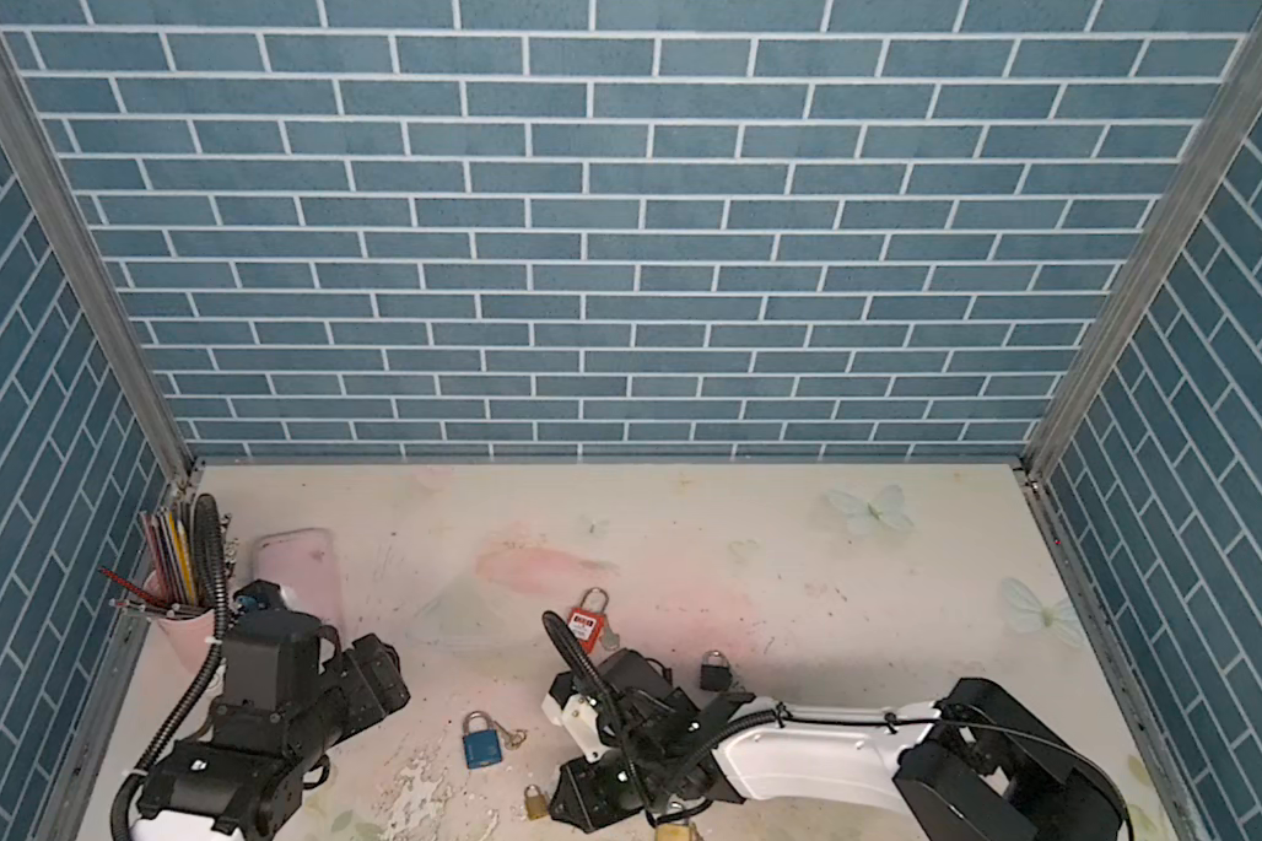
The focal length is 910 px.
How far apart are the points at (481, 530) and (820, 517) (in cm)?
44.0
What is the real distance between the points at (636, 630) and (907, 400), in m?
0.49
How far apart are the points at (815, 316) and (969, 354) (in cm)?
22.1
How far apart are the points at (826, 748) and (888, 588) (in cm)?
56.9
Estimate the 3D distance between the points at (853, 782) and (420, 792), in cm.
49.8
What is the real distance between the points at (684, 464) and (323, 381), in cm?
50.1
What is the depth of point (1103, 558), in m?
1.12
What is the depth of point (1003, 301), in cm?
108.3
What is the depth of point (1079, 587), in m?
1.16
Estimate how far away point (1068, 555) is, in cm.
118.9
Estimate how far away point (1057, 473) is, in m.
1.23
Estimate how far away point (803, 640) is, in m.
1.05
